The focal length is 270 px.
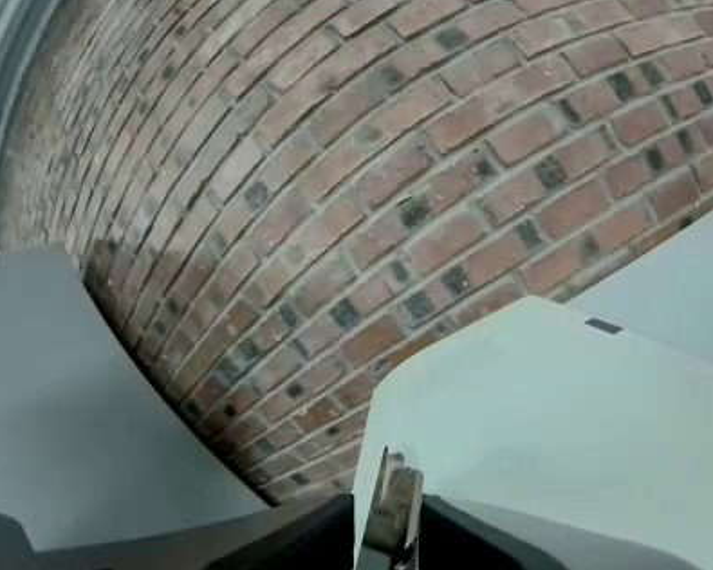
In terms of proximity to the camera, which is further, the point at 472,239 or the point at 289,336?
the point at 289,336

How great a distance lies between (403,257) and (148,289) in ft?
1.761

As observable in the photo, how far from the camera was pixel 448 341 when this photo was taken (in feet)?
1.061

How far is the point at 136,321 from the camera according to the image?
0.574 metres

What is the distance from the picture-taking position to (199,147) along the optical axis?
0.455 meters

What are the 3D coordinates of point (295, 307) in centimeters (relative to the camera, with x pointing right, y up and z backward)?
(-10.3, -3.5, -45.9)

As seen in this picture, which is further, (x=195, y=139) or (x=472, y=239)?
(x=195, y=139)

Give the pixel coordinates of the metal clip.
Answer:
(392, 529)

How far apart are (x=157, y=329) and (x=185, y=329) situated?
0.093 metres

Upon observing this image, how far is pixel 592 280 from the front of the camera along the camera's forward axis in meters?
0.329

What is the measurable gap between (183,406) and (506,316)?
72.8 cm

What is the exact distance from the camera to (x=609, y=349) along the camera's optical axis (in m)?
0.130

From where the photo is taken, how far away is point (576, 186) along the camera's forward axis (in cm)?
32.1

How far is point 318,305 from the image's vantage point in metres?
0.448

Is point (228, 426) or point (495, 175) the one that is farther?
point (228, 426)

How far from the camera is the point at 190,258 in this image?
0.498 m

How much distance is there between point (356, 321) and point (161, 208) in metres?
0.441

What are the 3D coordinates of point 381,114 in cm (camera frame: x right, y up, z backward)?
(3.0, 24.2, -37.7)
